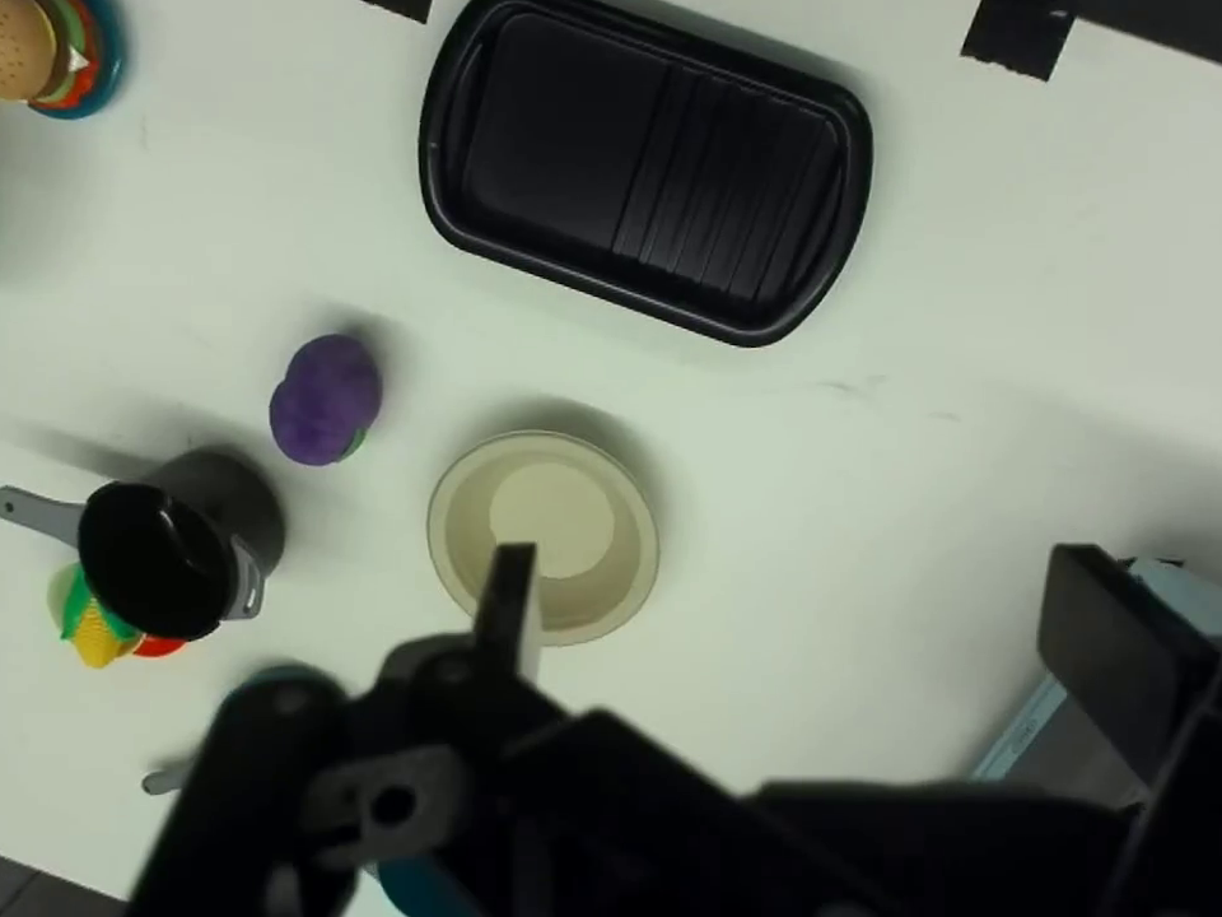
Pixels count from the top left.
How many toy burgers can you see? Just one
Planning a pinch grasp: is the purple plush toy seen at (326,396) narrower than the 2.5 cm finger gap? No.
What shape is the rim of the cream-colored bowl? Round
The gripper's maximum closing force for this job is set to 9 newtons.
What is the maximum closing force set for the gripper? The maximum closing force is set to 9 newtons.
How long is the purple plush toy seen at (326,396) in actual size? 8.8 cm.
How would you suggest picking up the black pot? Grip it by its gray handle and keep it level so that anything inside doesn't spill.
